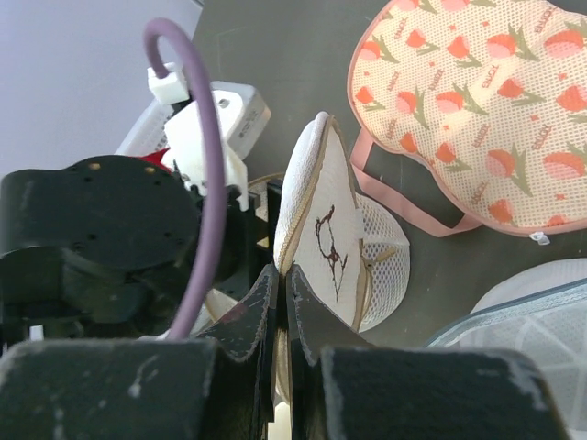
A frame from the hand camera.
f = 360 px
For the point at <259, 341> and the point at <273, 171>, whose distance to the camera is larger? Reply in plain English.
The more distant is the point at <273, 171>.
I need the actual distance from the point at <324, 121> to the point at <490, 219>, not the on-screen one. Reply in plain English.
Roughly 21.2 centimetres in a straight line.
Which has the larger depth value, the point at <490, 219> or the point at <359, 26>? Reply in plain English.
The farther one is the point at <359, 26>.
